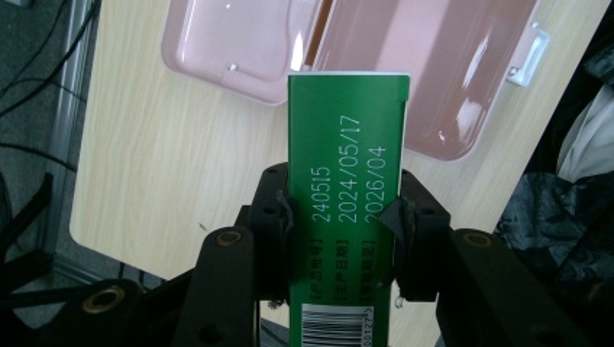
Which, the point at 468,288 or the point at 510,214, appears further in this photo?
the point at 510,214

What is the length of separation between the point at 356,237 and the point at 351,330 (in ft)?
0.093

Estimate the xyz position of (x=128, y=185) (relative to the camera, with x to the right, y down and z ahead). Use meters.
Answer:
(-0.274, 0.019, 0.479)

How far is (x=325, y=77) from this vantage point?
0.263 feet

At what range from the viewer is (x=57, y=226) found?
128.0cm

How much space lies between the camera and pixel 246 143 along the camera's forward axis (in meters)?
0.436

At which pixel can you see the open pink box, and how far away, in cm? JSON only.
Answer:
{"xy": [442, 73], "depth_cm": 38.0}

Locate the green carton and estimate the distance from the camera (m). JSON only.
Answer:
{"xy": [346, 201], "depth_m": 0.086}

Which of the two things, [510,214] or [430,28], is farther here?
[510,214]

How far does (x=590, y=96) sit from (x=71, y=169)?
1.520m

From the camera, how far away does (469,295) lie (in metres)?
0.061

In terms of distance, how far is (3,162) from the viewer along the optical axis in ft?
4.131

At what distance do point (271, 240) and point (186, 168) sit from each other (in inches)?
16.30

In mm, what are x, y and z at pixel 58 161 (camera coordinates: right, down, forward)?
(-967, -49, 1214)

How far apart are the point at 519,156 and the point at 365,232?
38.9 centimetres

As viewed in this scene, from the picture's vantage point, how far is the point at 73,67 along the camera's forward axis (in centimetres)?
112.7

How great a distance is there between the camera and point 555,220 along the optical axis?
16.57 inches

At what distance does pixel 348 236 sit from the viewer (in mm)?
88

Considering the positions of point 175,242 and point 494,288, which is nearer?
point 494,288
